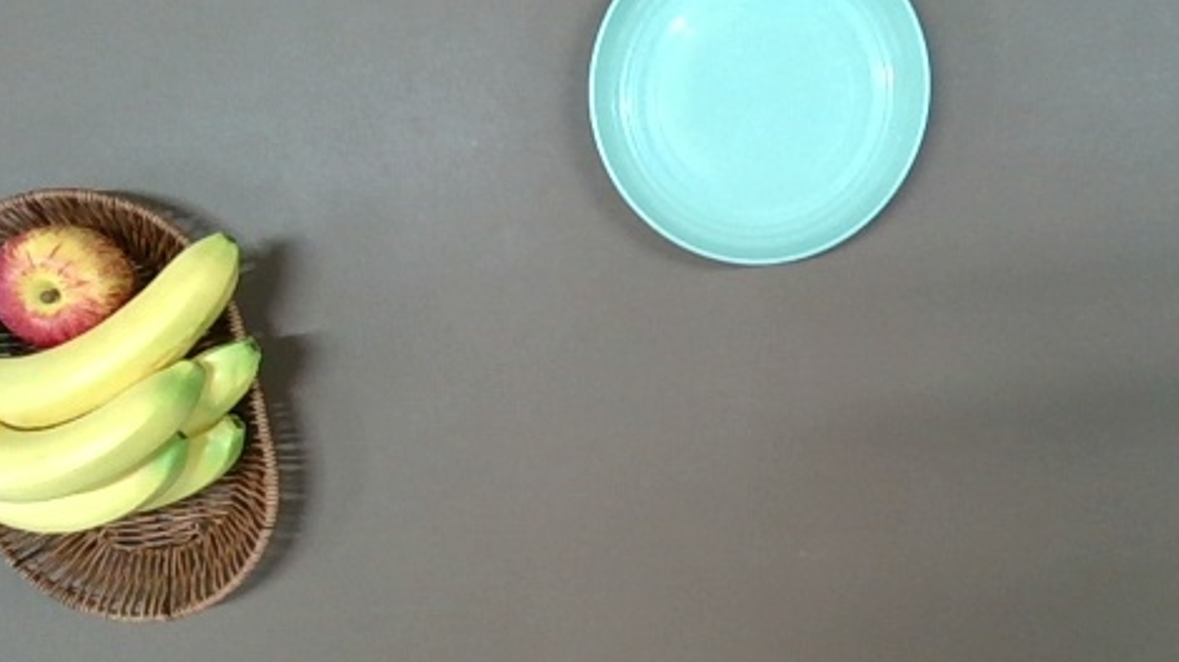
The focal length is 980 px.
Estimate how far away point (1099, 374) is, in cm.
62.0
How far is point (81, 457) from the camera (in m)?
0.53
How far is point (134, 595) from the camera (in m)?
0.64
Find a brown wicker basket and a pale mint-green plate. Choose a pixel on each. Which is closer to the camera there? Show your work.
Brown wicker basket: pixel (161, 565), depth ≈ 64.4 cm
Pale mint-green plate: pixel (758, 66), depth ≈ 58.1 cm
Compare the depths: 58.1 < 64.4
Answer: pale mint-green plate
